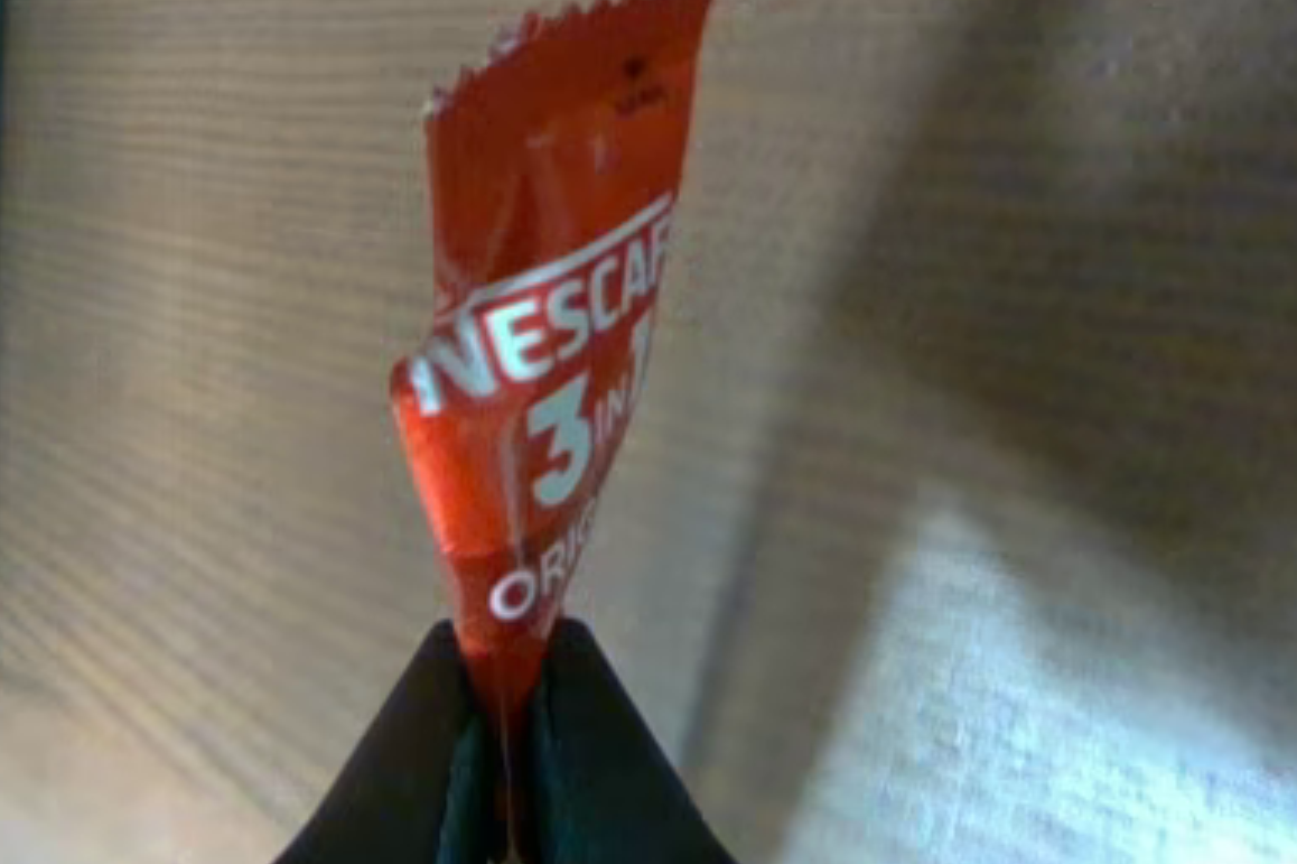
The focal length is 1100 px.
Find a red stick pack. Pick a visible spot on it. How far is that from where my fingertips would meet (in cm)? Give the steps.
Where the fingertips would meet: pixel (484, 684), depth ≈ 9.5 cm
Red stick pack: pixel (559, 129), depth ≈ 7.8 cm
Ahead = object depth − fingertip depth = 7.8 − 9.5 = -1.7 cm
Right of the fingertips ≈ 0.6 cm
Down from the fingertips ≈ -4.6 cm
Distance = √(ahead² + right² + down²) = √((-1.7)² + 0.6² + (-4.6)²) = 4.9 cm
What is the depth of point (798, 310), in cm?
14.5
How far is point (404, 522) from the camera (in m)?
0.190
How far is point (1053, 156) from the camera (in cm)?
12.5
